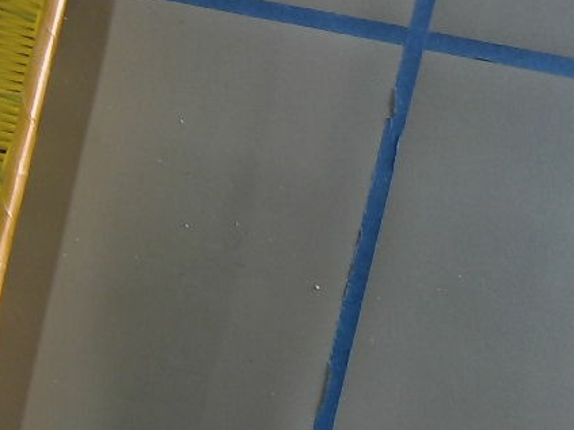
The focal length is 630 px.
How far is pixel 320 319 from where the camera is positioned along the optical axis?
1.087ft

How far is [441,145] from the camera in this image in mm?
333

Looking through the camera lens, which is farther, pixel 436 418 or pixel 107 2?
pixel 107 2

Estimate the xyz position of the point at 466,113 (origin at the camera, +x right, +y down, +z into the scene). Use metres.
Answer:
(0.093, -0.053, 0.333)

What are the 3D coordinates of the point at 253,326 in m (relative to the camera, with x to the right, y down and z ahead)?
(-0.018, 0.060, 0.333)

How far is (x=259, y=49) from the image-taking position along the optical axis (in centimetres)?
34.2

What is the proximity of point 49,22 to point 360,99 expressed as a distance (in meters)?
0.158

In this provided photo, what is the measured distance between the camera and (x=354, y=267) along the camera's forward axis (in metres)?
0.332

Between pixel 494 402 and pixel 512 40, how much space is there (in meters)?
0.188

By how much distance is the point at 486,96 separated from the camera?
1.091 feet

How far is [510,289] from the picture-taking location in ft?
1.069

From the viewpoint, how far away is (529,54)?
0.333 metres

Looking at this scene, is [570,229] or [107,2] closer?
[570,229]

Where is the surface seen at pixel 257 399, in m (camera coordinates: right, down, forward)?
(-0.016, 0.098, 0.331)

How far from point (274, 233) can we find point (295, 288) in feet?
0.101

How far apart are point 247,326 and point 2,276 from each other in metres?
0.125

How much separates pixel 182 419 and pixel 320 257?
11.5 cm

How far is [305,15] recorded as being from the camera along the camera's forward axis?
0.342 m

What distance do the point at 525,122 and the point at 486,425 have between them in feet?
0.516

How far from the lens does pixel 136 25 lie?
346 millimetres
